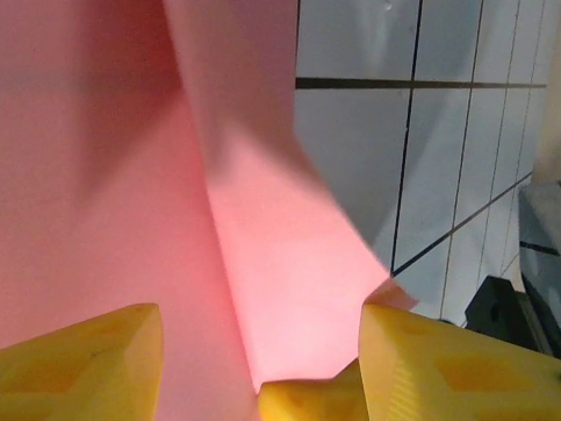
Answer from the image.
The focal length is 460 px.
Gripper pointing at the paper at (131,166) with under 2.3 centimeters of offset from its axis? no
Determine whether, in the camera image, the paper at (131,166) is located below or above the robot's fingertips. above
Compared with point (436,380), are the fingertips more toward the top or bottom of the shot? top
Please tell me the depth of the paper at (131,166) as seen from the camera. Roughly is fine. 11 centimeters
